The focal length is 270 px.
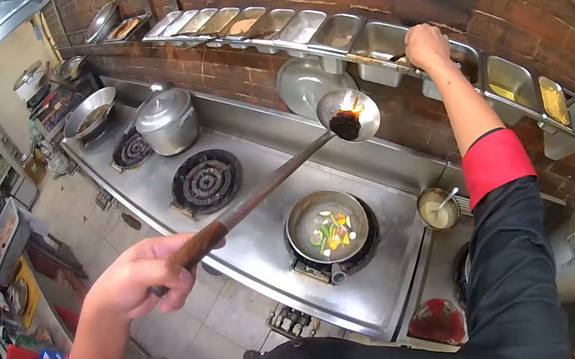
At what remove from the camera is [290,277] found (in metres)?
0.87

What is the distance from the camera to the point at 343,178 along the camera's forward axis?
1074 mm

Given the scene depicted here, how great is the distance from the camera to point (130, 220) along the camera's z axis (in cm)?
136.8

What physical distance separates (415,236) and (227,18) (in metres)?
1.02

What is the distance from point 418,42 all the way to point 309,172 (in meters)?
0.75

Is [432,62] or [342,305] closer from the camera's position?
[432,62]

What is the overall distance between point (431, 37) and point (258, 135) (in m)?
0.98

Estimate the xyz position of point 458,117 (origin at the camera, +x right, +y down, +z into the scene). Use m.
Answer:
(0.250, -0.090, 0.326)

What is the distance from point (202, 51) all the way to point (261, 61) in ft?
1.04

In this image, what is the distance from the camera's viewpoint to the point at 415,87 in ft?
2.44

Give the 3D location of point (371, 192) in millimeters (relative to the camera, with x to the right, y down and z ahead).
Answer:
(332, 55, 1023)

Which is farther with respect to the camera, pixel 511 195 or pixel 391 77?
pixel 391 77

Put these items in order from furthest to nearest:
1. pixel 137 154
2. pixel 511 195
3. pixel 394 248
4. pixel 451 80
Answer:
pixel 137 154 → pixel 394 248 → pixel 451 80 → pixel 511 195

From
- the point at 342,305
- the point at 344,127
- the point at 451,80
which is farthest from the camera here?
the point at 342,305

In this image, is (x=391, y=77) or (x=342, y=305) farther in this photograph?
(x=342, y=305)

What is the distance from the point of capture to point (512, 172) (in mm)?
243

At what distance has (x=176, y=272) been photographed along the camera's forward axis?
0.716 ft

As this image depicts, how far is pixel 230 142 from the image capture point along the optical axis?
1290mm

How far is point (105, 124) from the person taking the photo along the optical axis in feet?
4.96

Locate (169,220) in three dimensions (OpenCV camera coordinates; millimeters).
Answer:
(-497, 175, 1027)

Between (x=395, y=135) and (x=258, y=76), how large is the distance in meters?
0.59

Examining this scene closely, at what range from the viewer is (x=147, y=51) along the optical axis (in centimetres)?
126.3

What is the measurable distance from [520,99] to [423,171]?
20.43 inches
